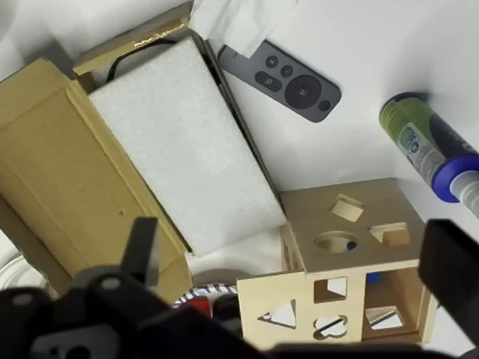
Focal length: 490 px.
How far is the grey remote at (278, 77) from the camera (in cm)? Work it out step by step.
Physical span ≈ 4.6 cm
Edge pixels: (268, 95), (292, 56)
Span in pixels = √((292 − 268)² + (95 − 56)²) = 46 px
Distance from the camera = focal length × physical span ÷ span in pixels = 490 × 4.6 ÷ 46 = 49.0 cm
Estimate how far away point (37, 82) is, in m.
0.442
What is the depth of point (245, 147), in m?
0.504
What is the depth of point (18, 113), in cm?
44.2
